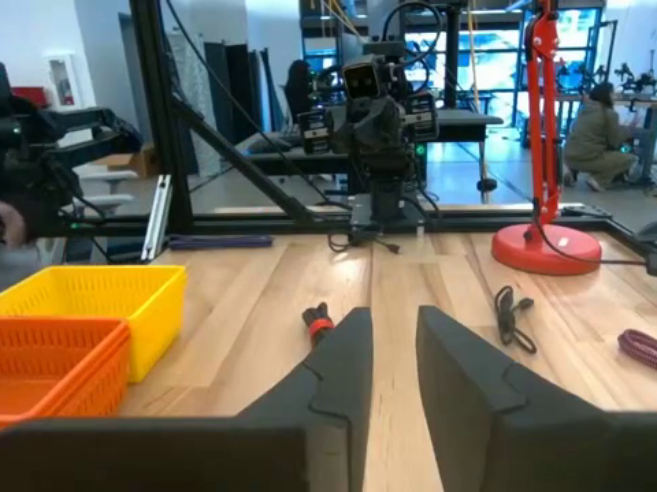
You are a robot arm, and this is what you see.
### Looking across the image horizontally, which side of the yellow basket at pixel 134,293 are the gripper fingers on?
Right.

### The location of the orange basket at pixel 13,369: how do I move the yellow basket at pixel 134,293 there, using the camera's left/right, up/down and forward/back? Give it in centimetres.
Left: 6.0 cm, down: 5.6 cm, back: 9.0 cm.

